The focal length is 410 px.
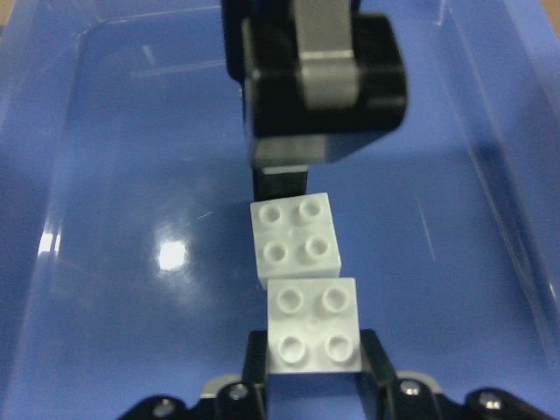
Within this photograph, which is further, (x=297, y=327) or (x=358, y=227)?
(x=358, y=227)

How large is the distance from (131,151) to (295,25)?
6.23 inches

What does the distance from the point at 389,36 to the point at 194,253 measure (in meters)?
0.135

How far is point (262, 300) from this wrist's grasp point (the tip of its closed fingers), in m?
0.029

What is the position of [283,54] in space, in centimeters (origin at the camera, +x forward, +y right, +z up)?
(6.7, 0.0, 2.5)

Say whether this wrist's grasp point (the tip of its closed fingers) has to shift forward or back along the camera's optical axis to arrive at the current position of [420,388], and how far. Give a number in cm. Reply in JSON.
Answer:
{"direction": "back", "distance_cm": 4.8}

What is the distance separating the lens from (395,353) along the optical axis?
15.6 cm

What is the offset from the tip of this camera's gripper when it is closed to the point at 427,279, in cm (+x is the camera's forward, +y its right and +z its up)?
(0.7, 4.8, 2.9)

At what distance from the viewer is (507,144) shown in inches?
7.41

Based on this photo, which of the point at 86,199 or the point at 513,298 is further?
the point at 86,199

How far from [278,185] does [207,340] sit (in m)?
0.069

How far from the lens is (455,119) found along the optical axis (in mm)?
199

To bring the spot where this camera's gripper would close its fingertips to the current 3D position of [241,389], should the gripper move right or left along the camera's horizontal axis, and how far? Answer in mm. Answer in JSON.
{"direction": "left", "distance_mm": 23}

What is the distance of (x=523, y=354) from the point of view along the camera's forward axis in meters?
0.152

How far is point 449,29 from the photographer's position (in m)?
0.224

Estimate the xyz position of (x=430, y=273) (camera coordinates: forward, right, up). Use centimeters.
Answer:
(16.8, 6.1, -2.6)

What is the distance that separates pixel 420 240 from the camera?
0.175m

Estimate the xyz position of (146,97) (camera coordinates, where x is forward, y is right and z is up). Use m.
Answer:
(0.221, -0.073, 0.061)

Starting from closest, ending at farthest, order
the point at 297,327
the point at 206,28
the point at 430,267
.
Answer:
1. the point at 297,327
2. the point at 430,267
3. the point at 206,28

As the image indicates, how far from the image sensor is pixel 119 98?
222mm

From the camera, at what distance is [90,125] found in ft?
0.708

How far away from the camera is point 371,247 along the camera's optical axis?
17.5 cm

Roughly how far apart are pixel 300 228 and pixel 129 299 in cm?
8.0

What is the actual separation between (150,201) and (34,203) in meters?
0.054

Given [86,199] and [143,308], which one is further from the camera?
[86,199]

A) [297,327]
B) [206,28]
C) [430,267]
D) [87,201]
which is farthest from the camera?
[206,28]
